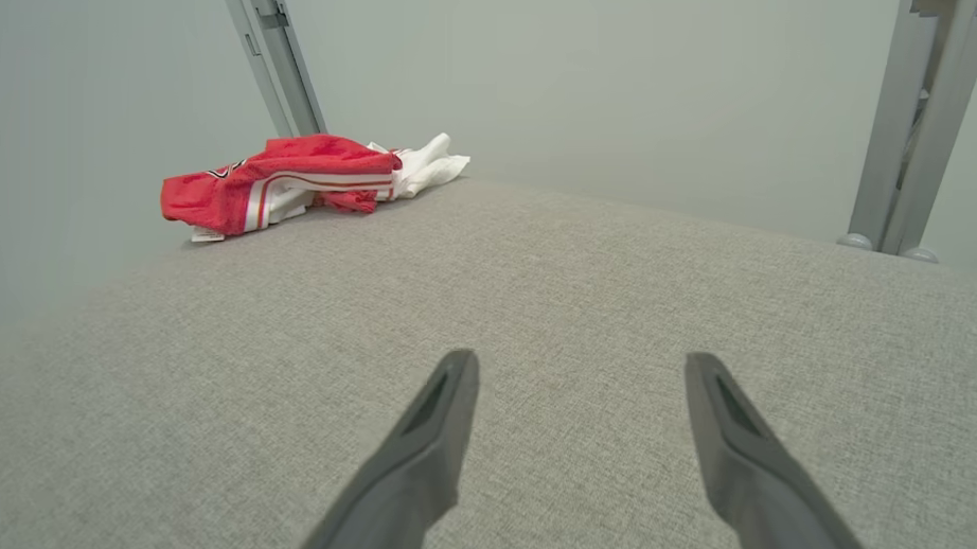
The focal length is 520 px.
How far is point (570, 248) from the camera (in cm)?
35.3
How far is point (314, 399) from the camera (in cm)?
25.5
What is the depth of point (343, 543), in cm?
6.6
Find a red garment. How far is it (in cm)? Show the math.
Pixel: (226, 199)
Opposite edges: (160, 202), (399, 162)
Size in the image = sqrt((399 - 160)^2 + (202 - 162)^2) = 242 px
True size ≈ 20.1 cm
Depth = focal length * true size / size in the image = 520 * 20.1 / 242 = 43.2 cm
